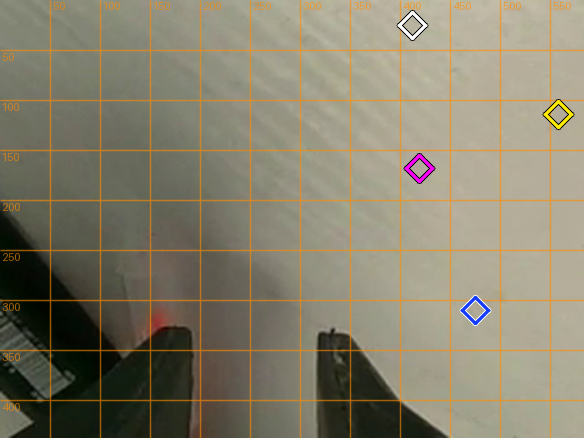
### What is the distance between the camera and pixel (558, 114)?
The distance between the lens and pixel (558, 114) is 16.7 centimeters.

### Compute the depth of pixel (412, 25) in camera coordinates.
Pixel (412, 25) sits 16.0 centimeters from the camera.

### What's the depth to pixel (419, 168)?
Pixel (419, 168) sits 17.0 centimeters from the camera.

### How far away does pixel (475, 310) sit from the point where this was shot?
Pixel (475, 310) is at a depth of 18.1 centimeters.

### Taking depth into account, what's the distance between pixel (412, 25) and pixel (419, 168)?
In the real scene, pixel (412, 25) and pixel (419, 168) are separated by 2.8 centimeters, point to point.

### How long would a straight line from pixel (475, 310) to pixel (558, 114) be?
The distance of pixel (475, 310) from pixel (558, 114) is about 4.4 centimeters.

